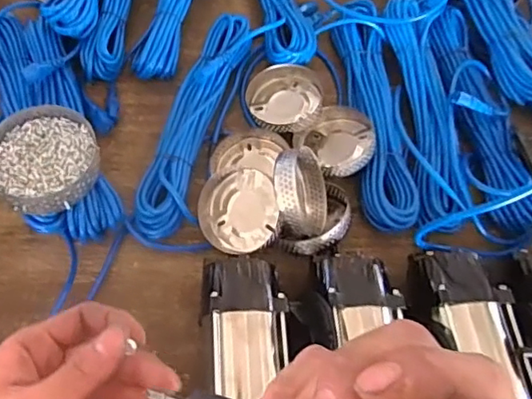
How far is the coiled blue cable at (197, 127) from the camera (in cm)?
73.1
